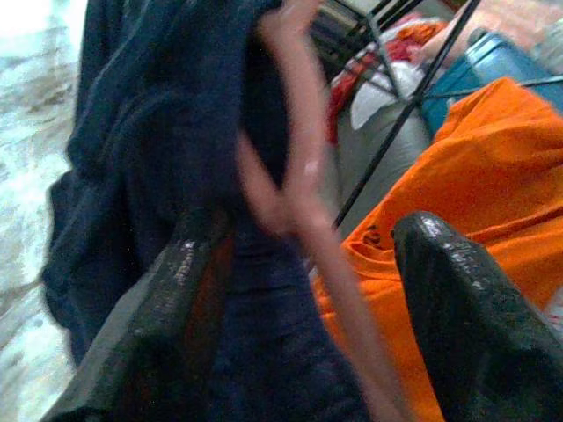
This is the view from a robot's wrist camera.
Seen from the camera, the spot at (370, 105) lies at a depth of 986mm.
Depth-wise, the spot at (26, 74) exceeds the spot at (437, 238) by 793mm.
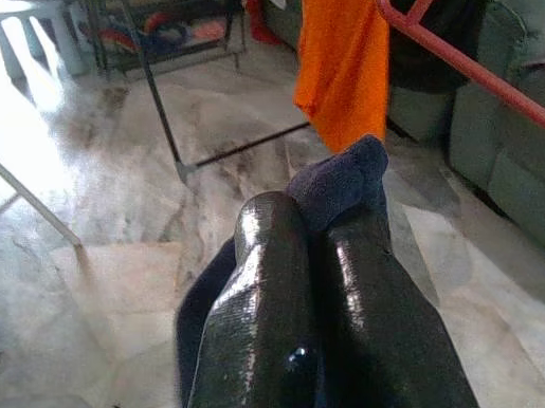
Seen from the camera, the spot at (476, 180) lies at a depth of 1093mm.
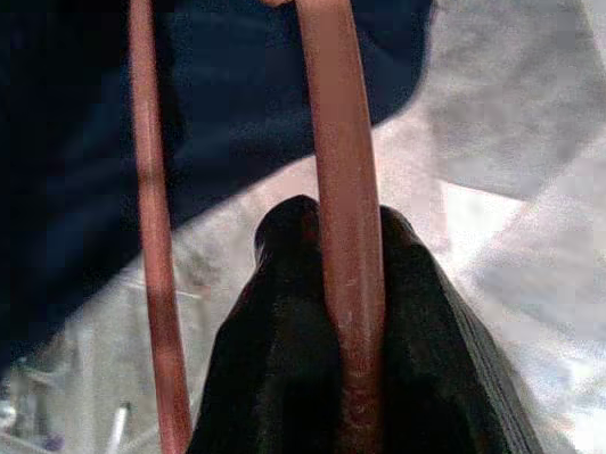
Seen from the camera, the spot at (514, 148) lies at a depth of 756mm.
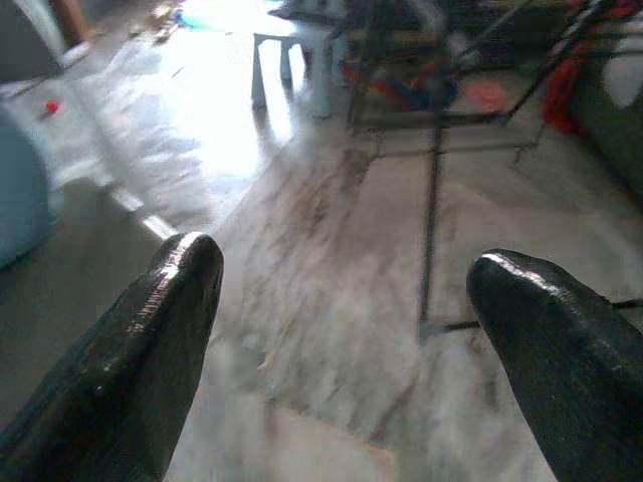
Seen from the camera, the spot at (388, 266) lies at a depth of 928mm.
